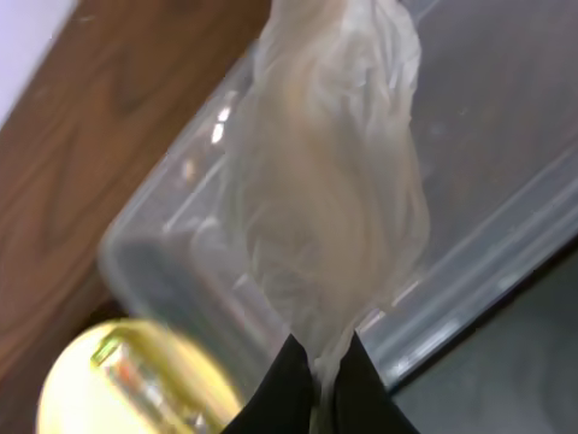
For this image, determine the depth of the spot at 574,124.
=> 19.7 cm.
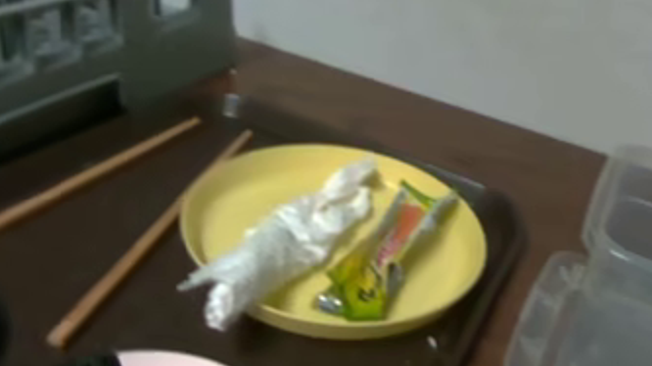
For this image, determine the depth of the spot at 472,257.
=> 38.5 cm.
